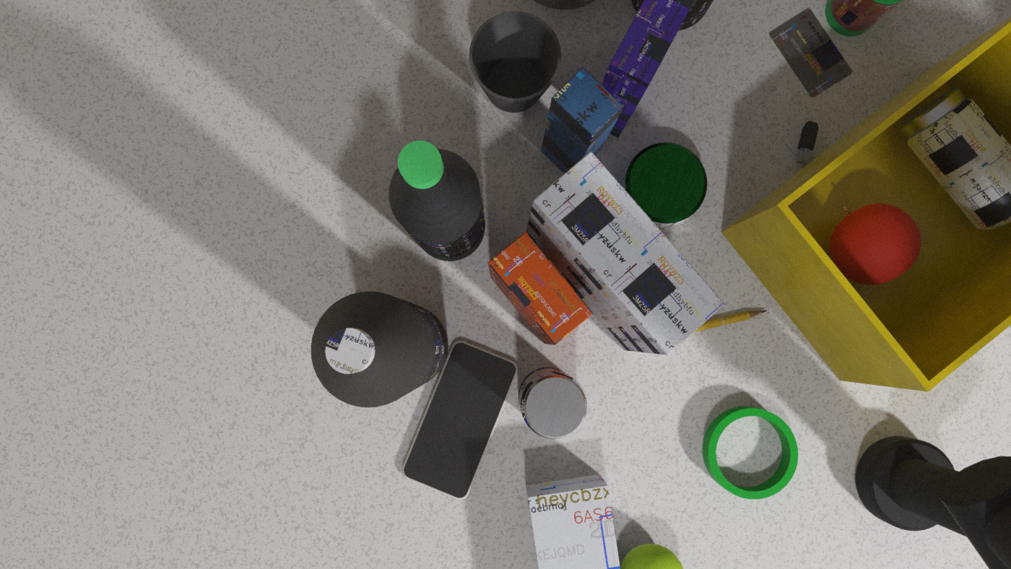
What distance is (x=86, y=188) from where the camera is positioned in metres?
0.828

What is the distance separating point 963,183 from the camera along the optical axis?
30.58 inches

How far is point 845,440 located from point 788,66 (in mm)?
405

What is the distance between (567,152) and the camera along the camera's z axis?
2.454 ft

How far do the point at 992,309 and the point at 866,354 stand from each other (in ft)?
0.371

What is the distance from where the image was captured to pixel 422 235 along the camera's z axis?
635 millimetres

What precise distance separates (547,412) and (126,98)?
0.566 metres

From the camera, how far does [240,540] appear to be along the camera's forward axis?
0.804m

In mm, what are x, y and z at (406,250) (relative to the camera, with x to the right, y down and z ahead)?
(-106, -36, 825)

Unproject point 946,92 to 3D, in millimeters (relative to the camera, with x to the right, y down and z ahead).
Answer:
(453, -197, 796)

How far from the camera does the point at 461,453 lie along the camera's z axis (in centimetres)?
80.3

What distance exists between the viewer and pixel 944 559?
80.5 cm

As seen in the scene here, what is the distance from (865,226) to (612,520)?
1.234 ft

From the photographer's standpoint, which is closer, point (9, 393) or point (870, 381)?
point (870, 381)

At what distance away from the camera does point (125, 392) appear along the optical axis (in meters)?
0.814

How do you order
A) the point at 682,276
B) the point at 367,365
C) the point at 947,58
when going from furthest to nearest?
the point at 947,58, the point at 682,276, the point at 367,365

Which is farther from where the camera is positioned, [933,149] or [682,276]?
[933,149]
